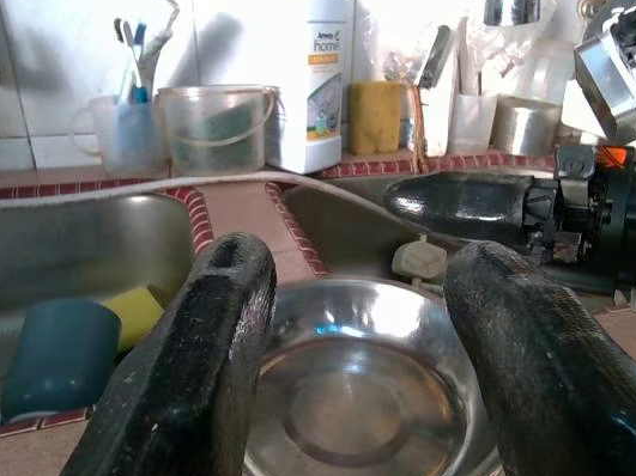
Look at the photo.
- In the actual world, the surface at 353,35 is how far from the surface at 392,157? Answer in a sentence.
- The surface at 392,157 lies at a distance from the surface at 353,35 of about 16.3 centimetres.
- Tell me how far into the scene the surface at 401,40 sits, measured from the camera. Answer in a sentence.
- Relative to the camera, the surface at 401,40 sits at a depth of 53.1 centimetres.
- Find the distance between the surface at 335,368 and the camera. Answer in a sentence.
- Relative to the camera, the surface at 335,368 sits at a depth of 24.9 centimetres.
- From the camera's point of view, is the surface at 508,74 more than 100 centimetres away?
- no
